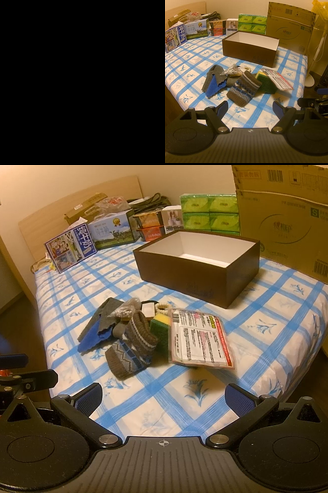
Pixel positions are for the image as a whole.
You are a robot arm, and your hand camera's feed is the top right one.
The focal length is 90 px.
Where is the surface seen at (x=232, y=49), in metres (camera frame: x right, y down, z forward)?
(-0.087, -0.201, 0.553)

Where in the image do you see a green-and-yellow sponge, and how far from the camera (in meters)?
[265, 81], 0.367 meters

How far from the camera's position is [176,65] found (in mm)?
533

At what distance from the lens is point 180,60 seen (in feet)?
1.881

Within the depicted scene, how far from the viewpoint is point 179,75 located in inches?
18.22

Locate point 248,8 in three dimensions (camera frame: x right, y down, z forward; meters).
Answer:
(0.018, -1.124, 1.126)

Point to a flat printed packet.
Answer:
[278,79]

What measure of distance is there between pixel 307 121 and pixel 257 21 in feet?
2.877

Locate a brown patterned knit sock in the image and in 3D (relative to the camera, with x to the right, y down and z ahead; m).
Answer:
(244, 88), at (-0.010, 0.027, 0.388)

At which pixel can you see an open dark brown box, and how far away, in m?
[250,50], 0.515 m

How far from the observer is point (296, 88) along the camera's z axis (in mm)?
435

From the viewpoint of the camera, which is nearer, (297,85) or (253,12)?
(297,85)

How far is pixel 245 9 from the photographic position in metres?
1.150

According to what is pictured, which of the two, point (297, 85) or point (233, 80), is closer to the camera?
point (233, 80)

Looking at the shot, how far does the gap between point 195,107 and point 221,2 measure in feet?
5.905

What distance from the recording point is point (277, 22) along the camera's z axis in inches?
24.97

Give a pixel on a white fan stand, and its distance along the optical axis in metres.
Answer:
(318, 49), 0.812 metres

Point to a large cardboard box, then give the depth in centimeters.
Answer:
(289, 28), 61.8 centimeters

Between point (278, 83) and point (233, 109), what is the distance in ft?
0.647

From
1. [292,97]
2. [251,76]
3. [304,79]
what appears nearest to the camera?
[251,76]

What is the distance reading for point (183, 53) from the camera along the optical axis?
647mm

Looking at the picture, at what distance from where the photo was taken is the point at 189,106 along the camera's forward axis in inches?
13.29

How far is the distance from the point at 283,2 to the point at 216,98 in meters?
1.346
